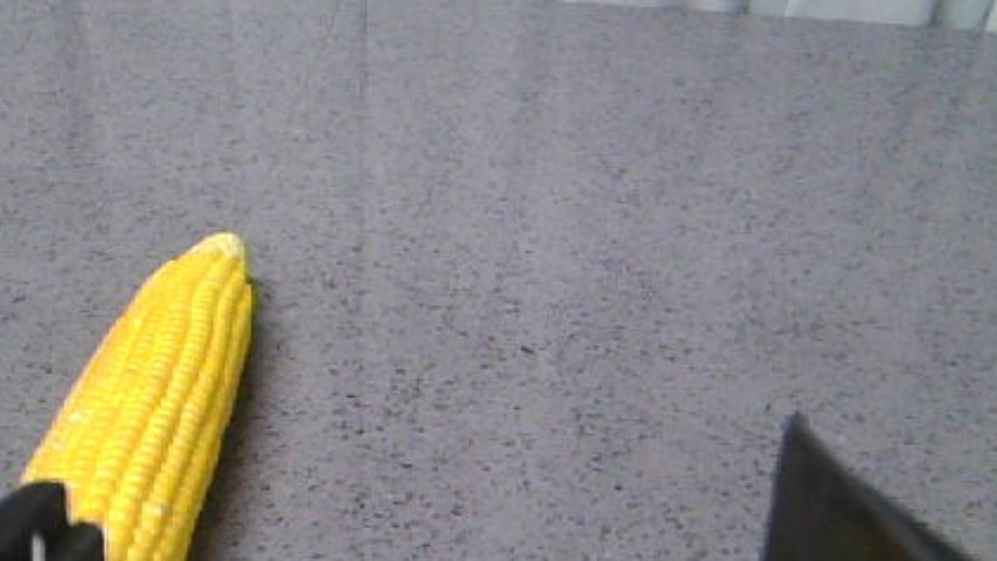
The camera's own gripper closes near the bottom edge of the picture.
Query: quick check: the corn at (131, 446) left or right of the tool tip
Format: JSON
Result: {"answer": "left"}
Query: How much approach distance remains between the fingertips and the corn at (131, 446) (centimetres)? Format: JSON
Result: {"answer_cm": 19.0}
